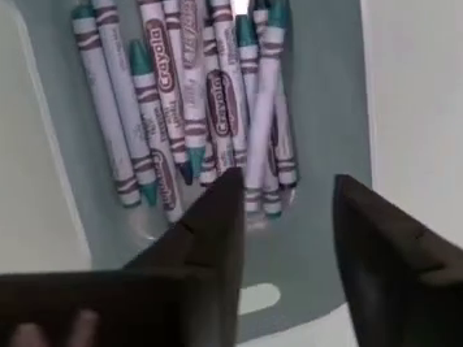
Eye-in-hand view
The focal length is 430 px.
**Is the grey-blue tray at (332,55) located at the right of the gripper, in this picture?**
yes

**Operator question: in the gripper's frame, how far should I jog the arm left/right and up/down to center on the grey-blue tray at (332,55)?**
17 millimetres right, then 25 millimetres up

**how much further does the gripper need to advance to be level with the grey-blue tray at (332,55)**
54 millimetres

